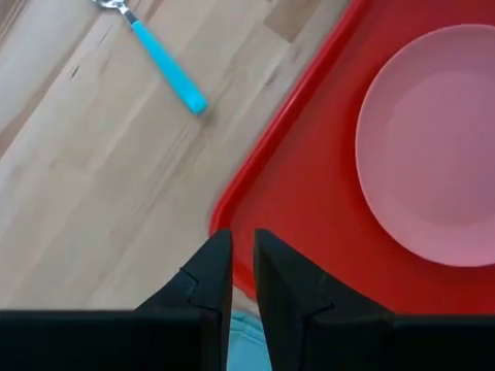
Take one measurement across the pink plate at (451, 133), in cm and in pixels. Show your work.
Physical size ≈ 25.1 cm
Edges: (449, 27), (449, 264)
Apparent size = 264 - 27 = 237 px
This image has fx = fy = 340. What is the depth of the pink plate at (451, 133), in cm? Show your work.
Distance from the camera = focal length · physical size / apparent size = 340 · 25.1 / 237 = 36.0 cm
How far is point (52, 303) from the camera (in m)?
0.349
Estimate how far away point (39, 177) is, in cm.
34.3
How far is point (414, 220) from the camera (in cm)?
35.5
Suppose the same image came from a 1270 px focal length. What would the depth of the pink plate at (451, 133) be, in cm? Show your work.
Distance from the camera = focal length · physical size / apparent size = 1270 · 25.1 / 237 = 134.5 cm
